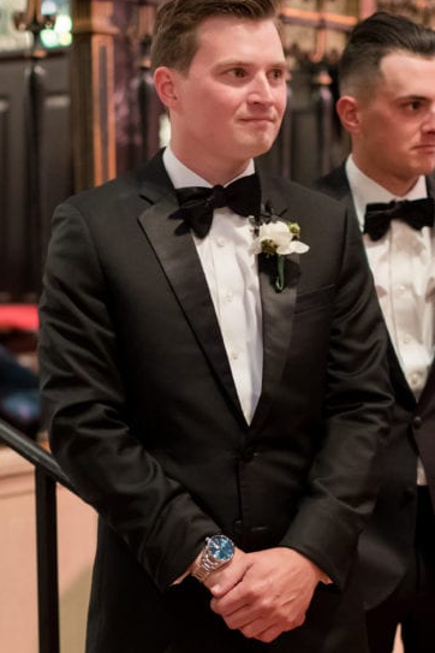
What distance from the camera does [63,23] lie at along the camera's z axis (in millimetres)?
6251

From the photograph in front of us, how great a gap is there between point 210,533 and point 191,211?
0.45 metres

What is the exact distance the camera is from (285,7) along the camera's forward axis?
4.22 metres

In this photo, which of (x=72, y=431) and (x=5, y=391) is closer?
(x=72, y=431)

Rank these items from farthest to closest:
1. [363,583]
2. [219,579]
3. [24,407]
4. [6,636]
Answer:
[24,407], [6,636], [363,583], [219,579]

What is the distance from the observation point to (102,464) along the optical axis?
207cm

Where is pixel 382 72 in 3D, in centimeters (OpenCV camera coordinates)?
(28, -43, 266)

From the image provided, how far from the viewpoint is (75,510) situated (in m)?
3.63

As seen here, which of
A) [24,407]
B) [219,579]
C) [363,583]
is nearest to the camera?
[219,579]

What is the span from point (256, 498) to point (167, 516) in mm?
158

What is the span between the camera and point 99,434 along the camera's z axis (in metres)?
2.07

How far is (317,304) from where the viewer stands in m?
2.22

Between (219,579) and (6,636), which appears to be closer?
(219,579)

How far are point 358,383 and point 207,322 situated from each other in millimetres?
279

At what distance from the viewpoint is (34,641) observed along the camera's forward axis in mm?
3520

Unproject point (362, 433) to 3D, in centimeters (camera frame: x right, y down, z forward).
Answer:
(21, 15, 225)

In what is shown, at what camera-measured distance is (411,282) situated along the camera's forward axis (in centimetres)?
264

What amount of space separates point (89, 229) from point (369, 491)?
0.55 meters

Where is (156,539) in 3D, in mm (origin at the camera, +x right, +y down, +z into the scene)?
(-81, 281, 2046)

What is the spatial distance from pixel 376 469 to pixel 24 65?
4.47 m

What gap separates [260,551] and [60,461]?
0.30m

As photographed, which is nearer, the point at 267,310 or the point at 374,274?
the point at 267,310

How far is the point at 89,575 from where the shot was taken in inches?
144
